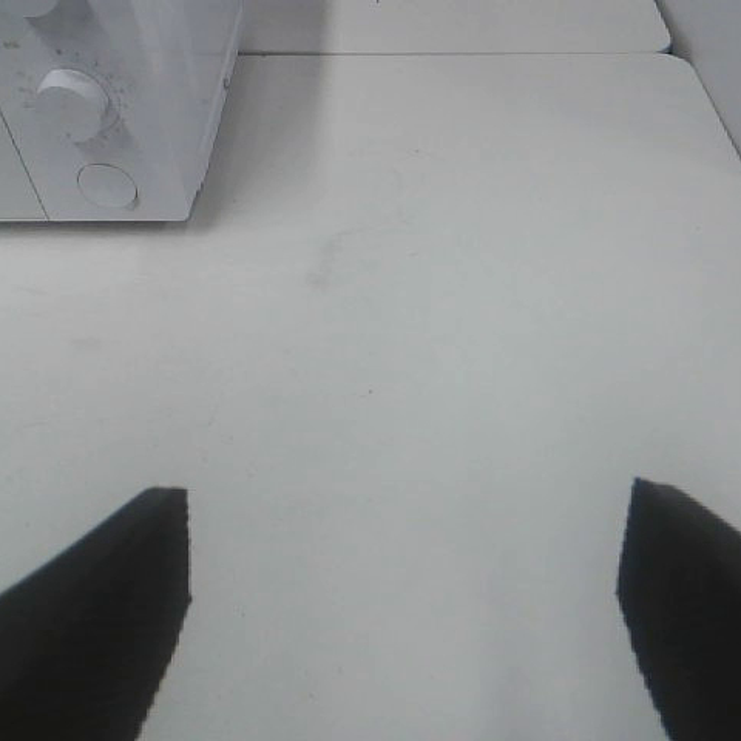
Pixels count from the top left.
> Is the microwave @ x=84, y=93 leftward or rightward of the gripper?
left
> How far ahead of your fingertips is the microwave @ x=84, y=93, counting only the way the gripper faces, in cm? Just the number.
35.1
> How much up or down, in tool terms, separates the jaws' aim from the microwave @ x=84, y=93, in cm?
4.7 up
